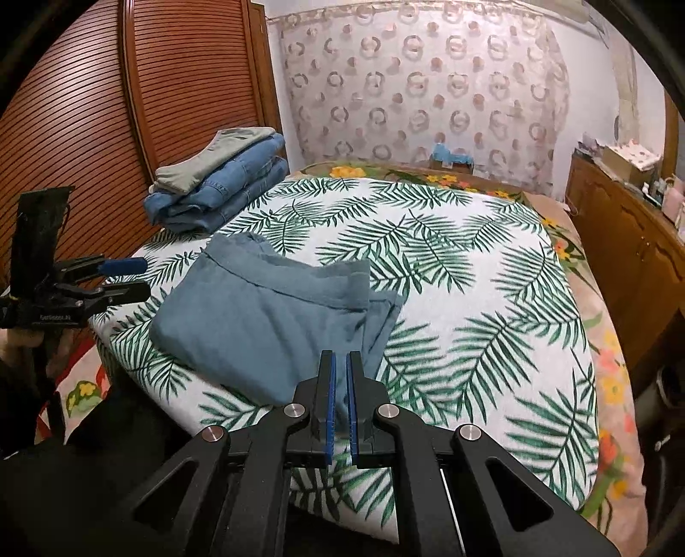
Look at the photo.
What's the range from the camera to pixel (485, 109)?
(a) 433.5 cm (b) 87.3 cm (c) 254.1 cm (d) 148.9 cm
(d) 148.9 cm
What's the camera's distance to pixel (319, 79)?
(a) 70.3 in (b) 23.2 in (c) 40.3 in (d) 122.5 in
(a) 70.3 in
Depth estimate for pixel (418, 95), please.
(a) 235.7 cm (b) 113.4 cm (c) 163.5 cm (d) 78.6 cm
(c) 163.5 cm
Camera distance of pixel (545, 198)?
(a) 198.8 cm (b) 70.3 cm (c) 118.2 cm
(c) 118.2 cm
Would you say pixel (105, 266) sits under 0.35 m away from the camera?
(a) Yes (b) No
(a) Yes
